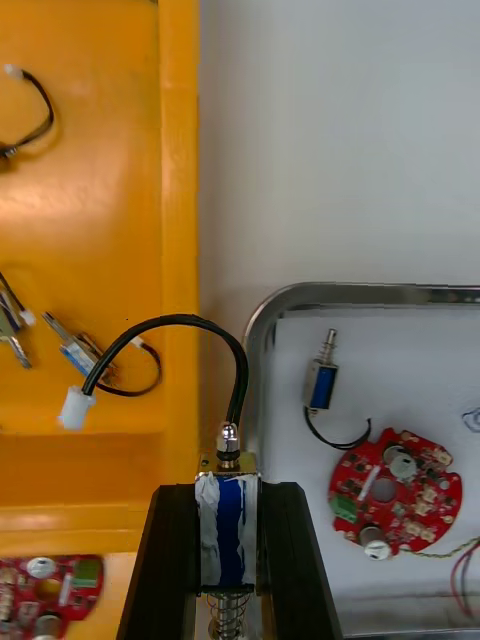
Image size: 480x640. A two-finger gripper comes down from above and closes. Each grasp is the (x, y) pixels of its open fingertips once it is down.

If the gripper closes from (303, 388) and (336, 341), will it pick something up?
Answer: No

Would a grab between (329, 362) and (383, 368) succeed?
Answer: No

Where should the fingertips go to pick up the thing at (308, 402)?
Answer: [[292, 360], [347, 369]]

